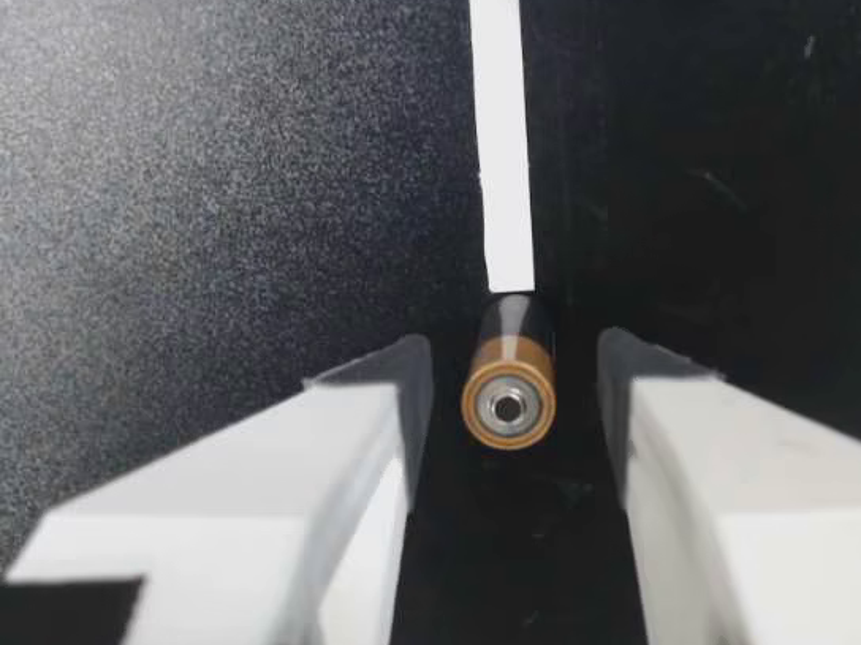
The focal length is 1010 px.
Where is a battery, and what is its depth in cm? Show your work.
Location: (508, 397)
Opposite edges: (469, 372), (553, 372)
Apparent size = 553 - 469 = 84 px
True size ≈ 1.3 cm
Depth = focal length × true size / apparent size = 1010 × 1.3 / 84 = 15.6 cm
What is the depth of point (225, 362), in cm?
19.8
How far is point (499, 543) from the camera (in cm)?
20.6
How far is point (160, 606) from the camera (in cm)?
6.1
